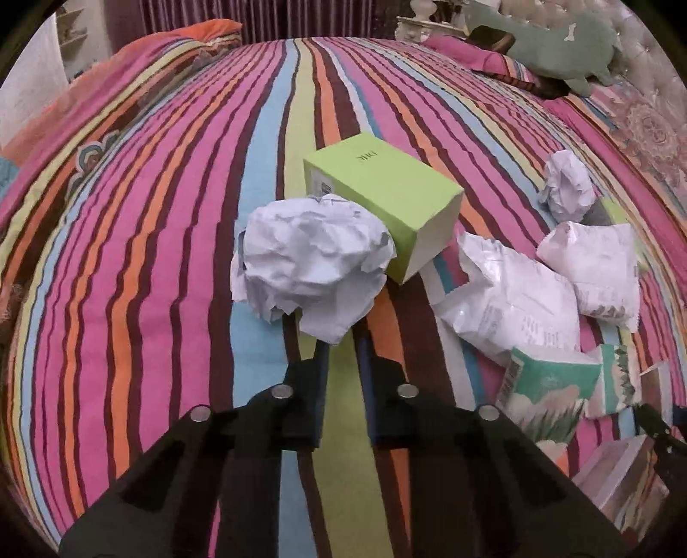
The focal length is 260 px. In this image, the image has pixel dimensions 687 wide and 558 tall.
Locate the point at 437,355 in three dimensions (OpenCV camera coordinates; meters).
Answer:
(0.052, 0.042, 0.135)

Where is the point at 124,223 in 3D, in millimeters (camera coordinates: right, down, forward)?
(-203, -51, 178)

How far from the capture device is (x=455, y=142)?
25.5 centimetres

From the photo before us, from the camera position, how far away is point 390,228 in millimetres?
127

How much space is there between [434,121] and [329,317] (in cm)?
30.4

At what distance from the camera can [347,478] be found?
3.96 inches

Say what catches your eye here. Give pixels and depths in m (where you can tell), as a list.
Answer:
- green plush toy (567, 47)
- striped bed cover (172, 215): 0.182 m
- crumpled white paper ball (311, 262): 0.099 m
- green box (387, 202): 0.126 m

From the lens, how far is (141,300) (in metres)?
0.14

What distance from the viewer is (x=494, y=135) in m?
0.28

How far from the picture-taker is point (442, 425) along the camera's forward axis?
0.06m

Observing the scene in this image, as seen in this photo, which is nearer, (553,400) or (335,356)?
(553,400)

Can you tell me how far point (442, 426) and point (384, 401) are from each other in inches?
0.80

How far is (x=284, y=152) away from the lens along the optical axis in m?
0.22

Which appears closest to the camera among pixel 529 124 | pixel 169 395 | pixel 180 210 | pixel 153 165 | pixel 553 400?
pixel 553 400

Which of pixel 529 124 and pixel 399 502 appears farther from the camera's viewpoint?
pixel 529 124

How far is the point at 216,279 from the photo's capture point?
0.504 feet

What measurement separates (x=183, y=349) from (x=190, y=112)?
372 mm

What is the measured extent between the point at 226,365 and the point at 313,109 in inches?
11.77
